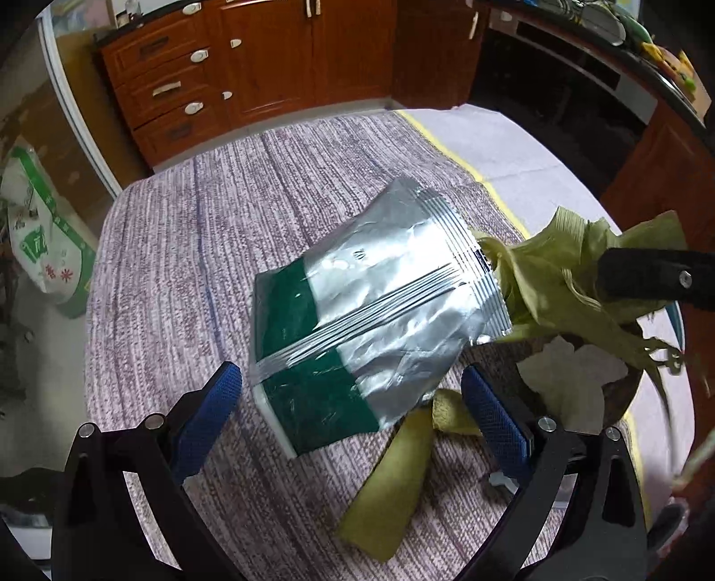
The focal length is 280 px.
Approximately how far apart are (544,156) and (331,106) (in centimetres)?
115.7

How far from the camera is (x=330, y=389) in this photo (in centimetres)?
10.7

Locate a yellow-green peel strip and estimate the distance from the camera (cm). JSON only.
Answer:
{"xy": [393, 465], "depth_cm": 11.6}

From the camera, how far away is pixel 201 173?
0.226 meters

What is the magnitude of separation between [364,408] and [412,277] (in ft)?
0.187

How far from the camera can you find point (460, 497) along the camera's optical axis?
109 millimetres

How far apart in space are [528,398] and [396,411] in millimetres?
95

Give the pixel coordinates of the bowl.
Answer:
(619, 393)

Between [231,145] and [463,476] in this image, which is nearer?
[463,476]

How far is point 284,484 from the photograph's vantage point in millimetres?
114

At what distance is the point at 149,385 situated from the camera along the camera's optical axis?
0.132m

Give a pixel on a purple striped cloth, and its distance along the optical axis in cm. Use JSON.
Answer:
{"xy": [188, 268], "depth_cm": 17.2}

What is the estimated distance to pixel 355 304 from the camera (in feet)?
0.351

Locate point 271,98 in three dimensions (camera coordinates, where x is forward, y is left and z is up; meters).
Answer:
(0.952, 0.344, 0.838)

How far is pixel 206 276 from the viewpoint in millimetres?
170

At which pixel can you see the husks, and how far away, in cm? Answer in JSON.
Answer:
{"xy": [550, 277], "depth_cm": 9.9}

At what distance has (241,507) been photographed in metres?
0.103

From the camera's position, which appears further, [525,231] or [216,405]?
[525,231]

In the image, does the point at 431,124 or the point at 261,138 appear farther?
the point at 431,124

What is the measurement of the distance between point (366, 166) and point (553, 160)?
289 mm

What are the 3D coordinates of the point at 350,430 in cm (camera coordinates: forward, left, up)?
(11.1, 0.0, -6.2)
